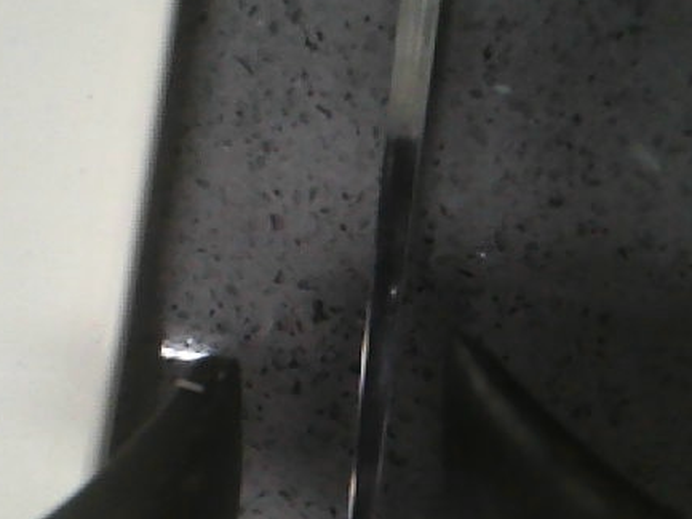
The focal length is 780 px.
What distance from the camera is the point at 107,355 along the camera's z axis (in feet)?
0.529

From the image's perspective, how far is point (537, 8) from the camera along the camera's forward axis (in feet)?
0.516

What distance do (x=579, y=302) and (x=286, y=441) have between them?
6.5cm

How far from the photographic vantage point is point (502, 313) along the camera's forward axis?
0.160 m

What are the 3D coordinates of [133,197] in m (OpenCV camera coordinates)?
(-0.043, -0.013, 0.159)

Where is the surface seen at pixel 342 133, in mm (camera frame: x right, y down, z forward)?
(-1, -26, 160)

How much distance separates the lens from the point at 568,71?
157 millimetres

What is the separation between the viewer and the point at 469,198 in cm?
15.9

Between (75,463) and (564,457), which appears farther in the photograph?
(75,463)

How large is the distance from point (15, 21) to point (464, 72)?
9.3 centimetres

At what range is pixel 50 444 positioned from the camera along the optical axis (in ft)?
0.536

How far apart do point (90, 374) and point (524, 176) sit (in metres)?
0.097

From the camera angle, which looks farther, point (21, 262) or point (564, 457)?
point (21, 262)

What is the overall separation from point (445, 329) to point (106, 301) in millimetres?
69

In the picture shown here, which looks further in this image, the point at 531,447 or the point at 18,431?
the point at 18,431

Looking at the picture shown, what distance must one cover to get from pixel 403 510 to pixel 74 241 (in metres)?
0.086

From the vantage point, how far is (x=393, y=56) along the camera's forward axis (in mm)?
158

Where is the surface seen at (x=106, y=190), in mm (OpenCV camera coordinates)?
(-49, -14, 160)

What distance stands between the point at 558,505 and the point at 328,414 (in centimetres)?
8.9

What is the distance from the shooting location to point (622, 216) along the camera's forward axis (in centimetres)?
15.8

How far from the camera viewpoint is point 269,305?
16.2cm
